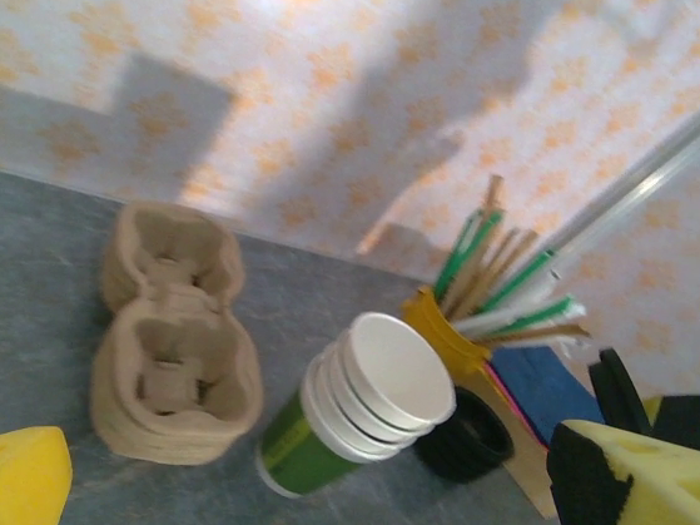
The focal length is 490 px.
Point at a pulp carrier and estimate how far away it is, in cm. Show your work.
Position in the image: (170, 340)
Edge pixels: (108, 327), (252, 342)
Size in pixels = sqrt((252 - 108)^2 + (342 - 327)^2) = 145 px
Physical size ≈ 10.6 cm
Distance = focal length * physical size / size in pixels = 490 * 10.6 / 145 = 35.8 cm
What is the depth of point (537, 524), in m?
0.554
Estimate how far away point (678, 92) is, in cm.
67.5
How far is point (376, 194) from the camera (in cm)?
67.6
